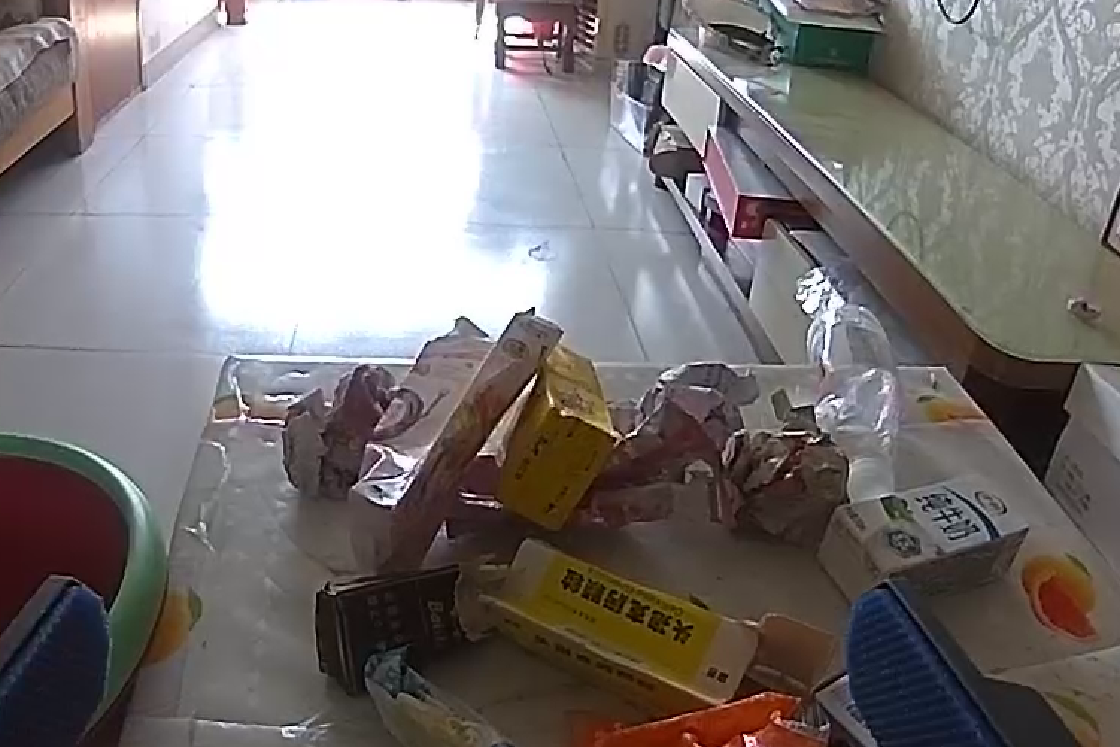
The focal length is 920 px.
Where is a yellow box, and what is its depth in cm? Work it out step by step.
Location: (565, 439)
Opposite edges: (516, 417), (605, 462)
Apparent size = sqrt((605 - 516)**2 + (462 - 417)**2) = 100 px
Actual size ~ 4.7 cm
Distance from the camera = focal length * actual size / apparent size = 920 * 4.7 / 100 = 43.2 cm
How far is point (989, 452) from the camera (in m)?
0.56
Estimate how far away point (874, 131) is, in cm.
142.9
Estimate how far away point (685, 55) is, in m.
1.97
